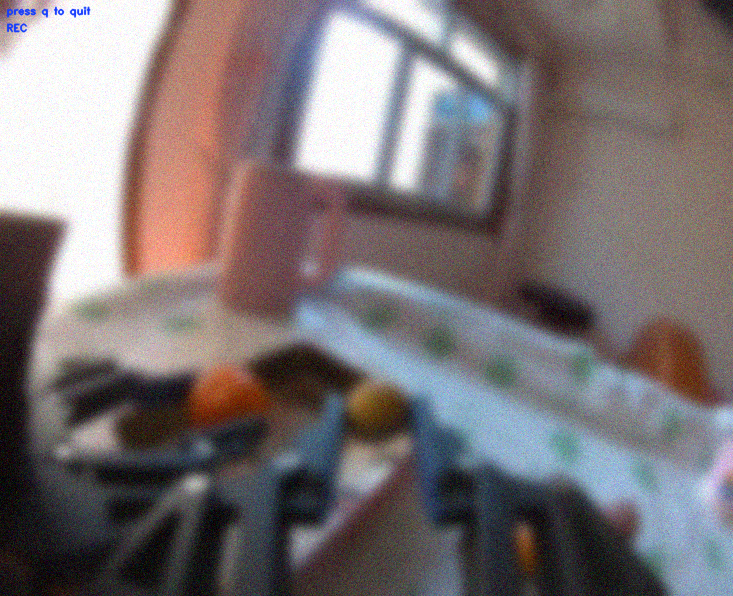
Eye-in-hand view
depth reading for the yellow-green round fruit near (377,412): 10.5 cm
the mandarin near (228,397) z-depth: 14.0 cm
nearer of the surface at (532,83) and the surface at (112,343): the surface at (112,343)
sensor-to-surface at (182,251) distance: 94.1 cm
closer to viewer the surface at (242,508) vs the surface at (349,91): the surface at (242,508)
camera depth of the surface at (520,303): 217.7 cm
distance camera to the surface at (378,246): 152.6 cm
